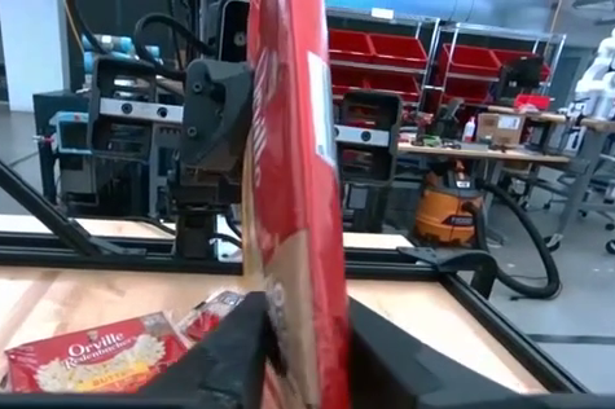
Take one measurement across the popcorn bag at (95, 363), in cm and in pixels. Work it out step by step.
Actual size: about 14.6 cm
Edge pixels: (10, 384), (183, 343)
Apparent size = sqrt((183 - 10)^2 + (384 - 343)^2) = 178 px
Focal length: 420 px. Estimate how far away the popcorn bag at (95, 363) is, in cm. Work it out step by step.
Depth = focal length * actual size / apparent size = 420 * 14.6 / 178 = 34.4 cm
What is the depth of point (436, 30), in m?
3.793
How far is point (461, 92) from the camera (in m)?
3.601
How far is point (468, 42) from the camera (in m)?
4.149
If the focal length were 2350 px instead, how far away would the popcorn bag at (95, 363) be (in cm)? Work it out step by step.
Depth = focal length * actual size / apparent size = 2350 * 14.6 / 178 = 192.8 cm
